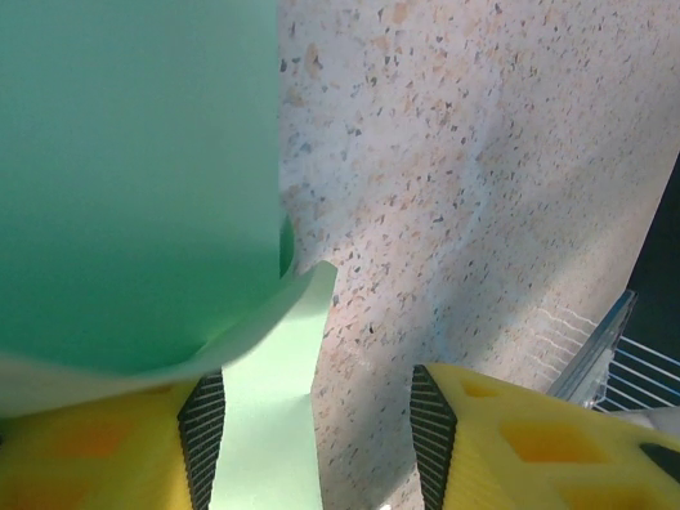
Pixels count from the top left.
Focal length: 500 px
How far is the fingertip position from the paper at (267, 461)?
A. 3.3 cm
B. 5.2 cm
A.
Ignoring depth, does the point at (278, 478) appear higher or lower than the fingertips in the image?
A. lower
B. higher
A.
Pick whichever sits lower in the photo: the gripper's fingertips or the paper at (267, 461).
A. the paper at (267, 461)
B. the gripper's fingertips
A.
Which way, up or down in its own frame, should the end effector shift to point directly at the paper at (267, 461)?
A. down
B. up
A.
